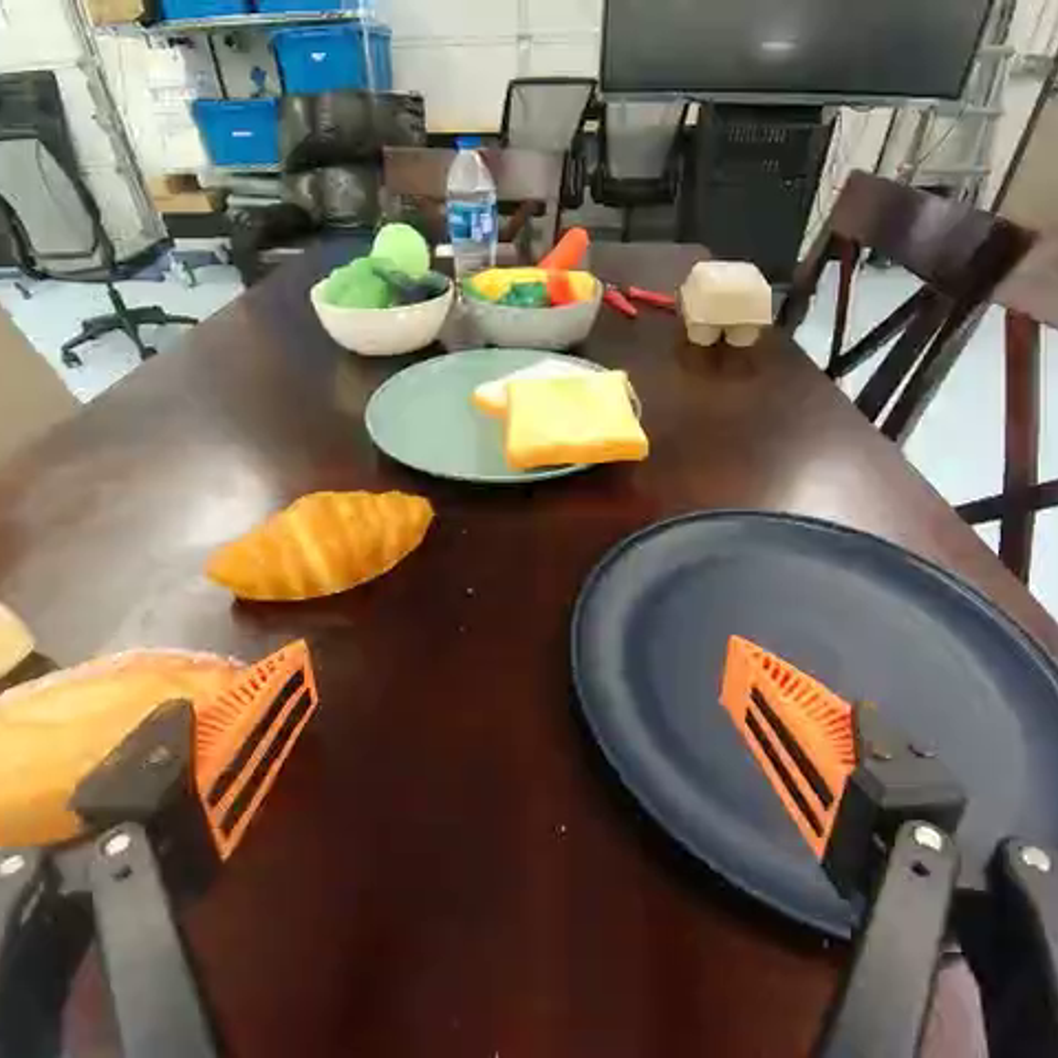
Sliding the long orange-brown bread roll over to the round grey-green plate at x=424, y=419 would move it in the image in this vertical direction: up.
The long orange-brown bread roll is the target; the vertical direction the round navy plate at x=785, y=574 needs to travel in the image is down.
In the frame, the golden ridged croissant relative to the round navy plate at x=785, y=574 is on the left.
The side of the image the round grey-green plate at x=424, y=419 must move toward to reach the round navy plate at x=785, y=574 is the right.
Relative to the golden ridged croissant, the round grey-green plate at x=424, y=419 in camera depth is farther.
From the golden ridged croissant at x=325, y=547, the spot where the long orange-brown bread roll at x=47, y=761 is lies, in the camera's frame, 5.7 cm to the left, 8.0 cm down and 13.0 cm back.
the round grey-green plate at x=424, y=419 is the destination; in depth from the camera, the round navy plate at x=785, y=574 goes farther
